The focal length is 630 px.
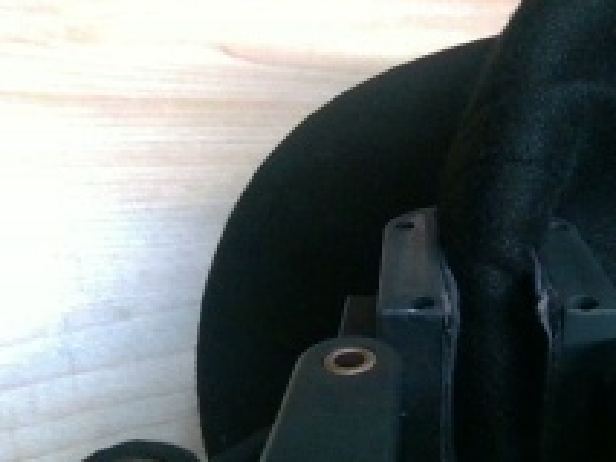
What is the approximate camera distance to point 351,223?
5.59 inches

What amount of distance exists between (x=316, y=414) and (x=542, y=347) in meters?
0.034

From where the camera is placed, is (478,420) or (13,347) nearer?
(478,420)

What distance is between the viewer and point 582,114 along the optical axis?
0.104 metres

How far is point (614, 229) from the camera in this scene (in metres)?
0.134

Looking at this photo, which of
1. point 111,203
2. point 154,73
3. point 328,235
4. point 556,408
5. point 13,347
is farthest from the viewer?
point 154,73

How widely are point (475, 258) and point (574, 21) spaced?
43mm

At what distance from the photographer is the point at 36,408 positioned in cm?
17.2

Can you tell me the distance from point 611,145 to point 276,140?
0.428ft

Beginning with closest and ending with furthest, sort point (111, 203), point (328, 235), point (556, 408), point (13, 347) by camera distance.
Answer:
point (556, 408), point (328, 235), point (13, 347), point (111, 203)

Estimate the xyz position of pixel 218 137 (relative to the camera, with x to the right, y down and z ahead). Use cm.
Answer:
(-2.9, -3.2, 22.3)

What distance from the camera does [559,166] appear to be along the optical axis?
0.094m

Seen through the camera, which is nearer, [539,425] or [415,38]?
[539,425]

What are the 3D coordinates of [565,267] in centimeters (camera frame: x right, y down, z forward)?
(3.6, 0.5, 8.4)

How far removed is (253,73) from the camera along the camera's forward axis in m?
0.239

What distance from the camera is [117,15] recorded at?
0.237 m

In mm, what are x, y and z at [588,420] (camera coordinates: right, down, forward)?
(36, 25, 76)

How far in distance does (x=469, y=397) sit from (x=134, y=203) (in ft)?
0.477

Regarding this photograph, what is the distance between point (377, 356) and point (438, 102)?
0.309 ft

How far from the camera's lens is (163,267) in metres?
0.197

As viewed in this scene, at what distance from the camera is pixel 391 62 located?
0.850 feet

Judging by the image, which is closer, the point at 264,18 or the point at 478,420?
the point at 478,420
